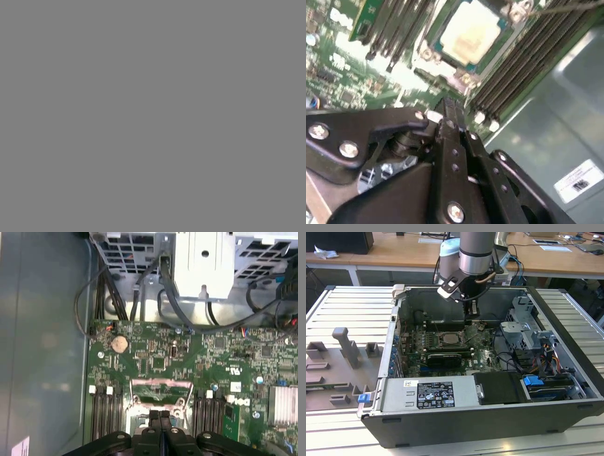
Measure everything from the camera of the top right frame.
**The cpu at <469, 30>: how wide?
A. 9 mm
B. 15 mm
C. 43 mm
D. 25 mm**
C.

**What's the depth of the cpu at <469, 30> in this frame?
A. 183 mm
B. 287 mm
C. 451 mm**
A.

